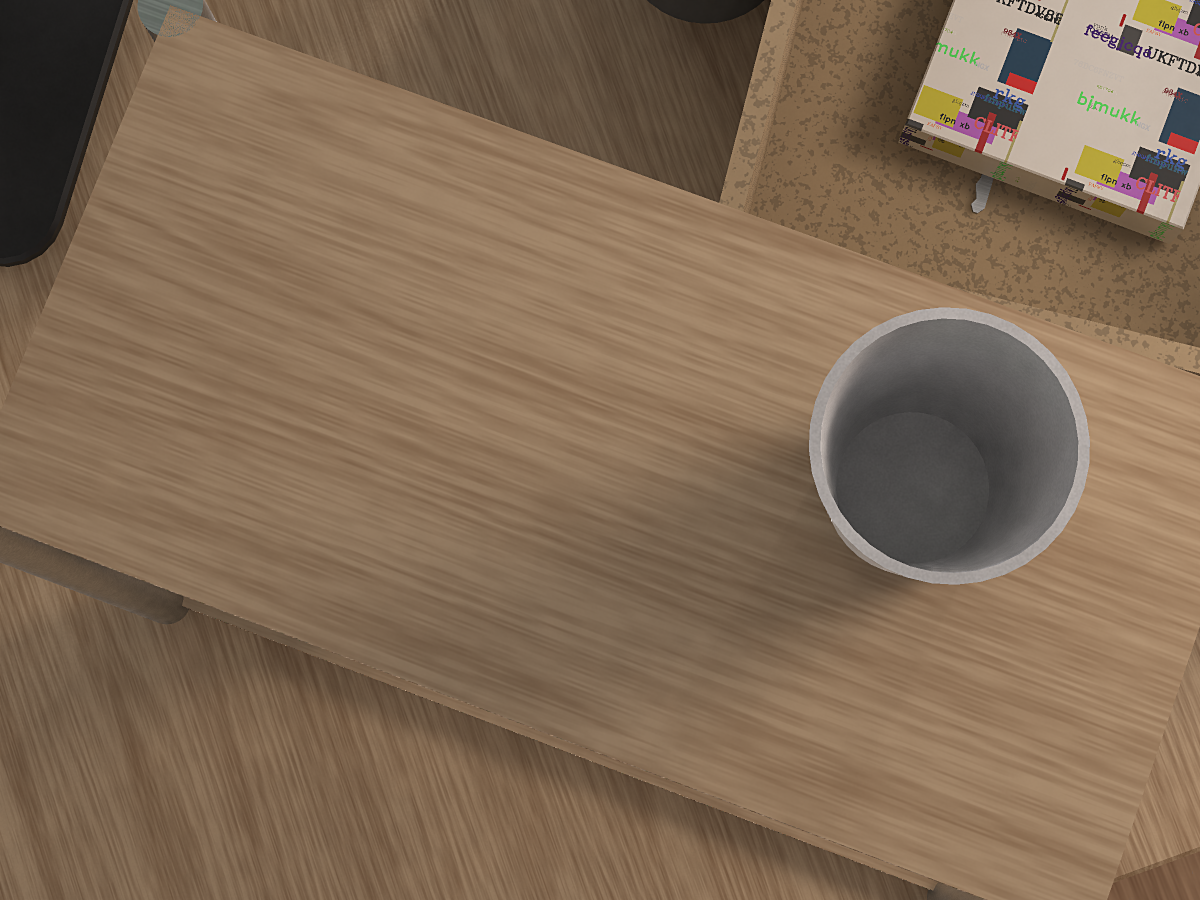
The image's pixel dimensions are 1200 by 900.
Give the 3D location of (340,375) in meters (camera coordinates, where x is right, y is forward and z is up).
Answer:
(-0.078, 0.703, 0.022)

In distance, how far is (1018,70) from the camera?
1.001 m

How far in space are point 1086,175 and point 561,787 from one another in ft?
1.120

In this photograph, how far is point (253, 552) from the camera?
69.6 centimetres

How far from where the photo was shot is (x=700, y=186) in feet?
3.384

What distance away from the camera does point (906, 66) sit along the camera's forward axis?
1.035 meters

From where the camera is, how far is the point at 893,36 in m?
1.037

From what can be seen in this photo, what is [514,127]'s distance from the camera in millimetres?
1037

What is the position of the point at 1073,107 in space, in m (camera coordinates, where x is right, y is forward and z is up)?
(0.201, 0.999, 0.146)

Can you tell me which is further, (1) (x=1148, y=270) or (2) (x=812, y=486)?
(1) (x=1148, y=270)

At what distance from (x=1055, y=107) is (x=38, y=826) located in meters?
0.529

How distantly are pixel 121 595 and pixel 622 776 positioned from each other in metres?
0.232

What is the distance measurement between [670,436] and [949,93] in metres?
0.359

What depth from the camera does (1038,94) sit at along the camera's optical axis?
1.000m

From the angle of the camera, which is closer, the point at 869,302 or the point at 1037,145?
the point at 869,302

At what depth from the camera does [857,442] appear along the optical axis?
27.31 inches

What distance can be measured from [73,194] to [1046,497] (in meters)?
0.553

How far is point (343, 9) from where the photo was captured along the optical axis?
1046mm

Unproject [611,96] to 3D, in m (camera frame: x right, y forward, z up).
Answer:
(0.005, 1.038, 0.156)

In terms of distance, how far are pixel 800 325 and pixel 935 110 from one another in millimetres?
325

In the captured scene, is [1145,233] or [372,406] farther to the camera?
[1145,233]
